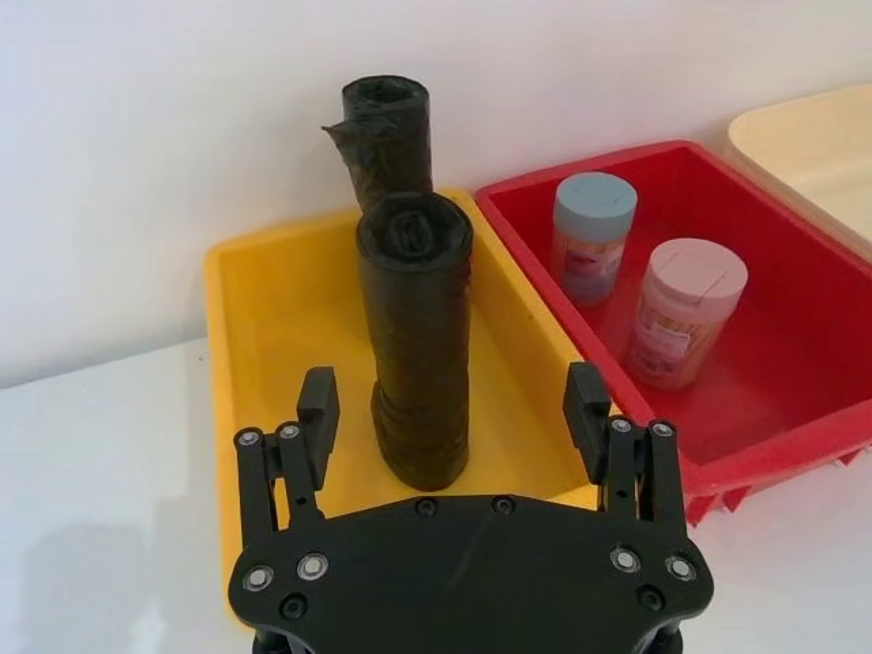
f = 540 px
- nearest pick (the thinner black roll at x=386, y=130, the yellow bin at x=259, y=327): thinner black roll
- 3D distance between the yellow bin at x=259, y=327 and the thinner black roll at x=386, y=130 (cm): 18.7
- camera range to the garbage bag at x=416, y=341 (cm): 20.3
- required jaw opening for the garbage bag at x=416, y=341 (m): 0.039
